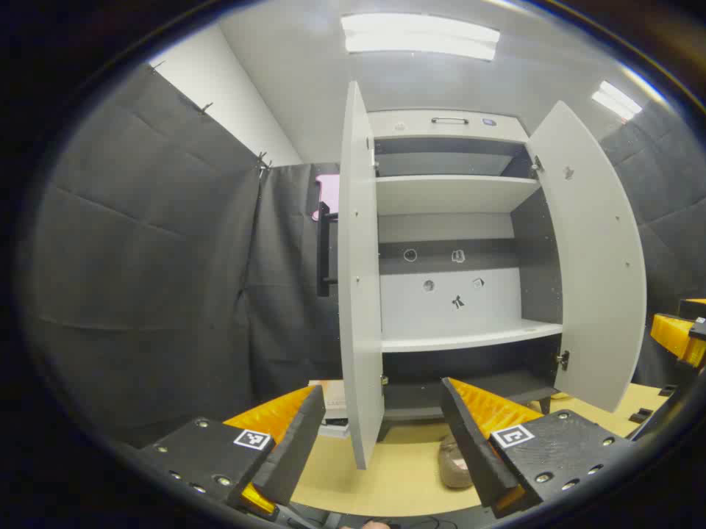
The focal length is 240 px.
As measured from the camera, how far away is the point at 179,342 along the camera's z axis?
683 millimetres

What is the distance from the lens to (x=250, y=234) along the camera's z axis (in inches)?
49.24

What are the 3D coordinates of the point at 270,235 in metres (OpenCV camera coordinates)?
(-0.463, -0.183, 1.248)

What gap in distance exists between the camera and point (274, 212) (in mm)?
1279

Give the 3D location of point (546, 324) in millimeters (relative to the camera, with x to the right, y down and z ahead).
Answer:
(549, 196, 486)

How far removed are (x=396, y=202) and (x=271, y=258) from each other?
30.51 inches

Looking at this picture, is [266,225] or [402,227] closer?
[402,227]

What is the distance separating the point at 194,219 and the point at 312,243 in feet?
2.076

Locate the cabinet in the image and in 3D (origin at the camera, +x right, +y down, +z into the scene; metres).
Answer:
(452,236), at (0.343, -0.113, 0.756)

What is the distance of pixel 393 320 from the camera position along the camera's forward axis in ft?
2.507

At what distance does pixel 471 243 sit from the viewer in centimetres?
73.4

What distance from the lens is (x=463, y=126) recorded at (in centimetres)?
55.7

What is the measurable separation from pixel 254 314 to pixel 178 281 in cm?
47.7

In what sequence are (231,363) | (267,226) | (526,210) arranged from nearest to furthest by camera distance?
(526,210) < (231,363) < (267,226)

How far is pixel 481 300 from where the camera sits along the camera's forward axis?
694 mm

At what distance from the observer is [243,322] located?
1.078 meters

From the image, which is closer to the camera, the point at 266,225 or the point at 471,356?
the point at 471,356

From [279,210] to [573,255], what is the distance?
1.364 meters

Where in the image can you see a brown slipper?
[452, 463]
